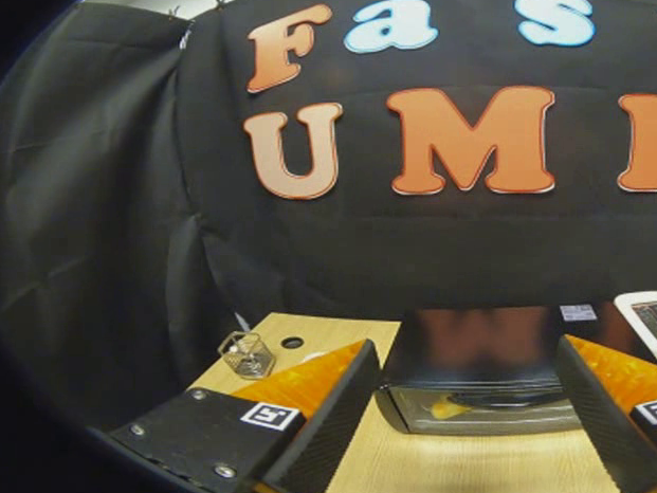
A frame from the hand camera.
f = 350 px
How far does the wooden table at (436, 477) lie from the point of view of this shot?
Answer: 379 millimeters
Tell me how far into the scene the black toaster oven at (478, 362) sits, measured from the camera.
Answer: 404 millimeters
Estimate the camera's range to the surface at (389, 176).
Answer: 820 millimeters
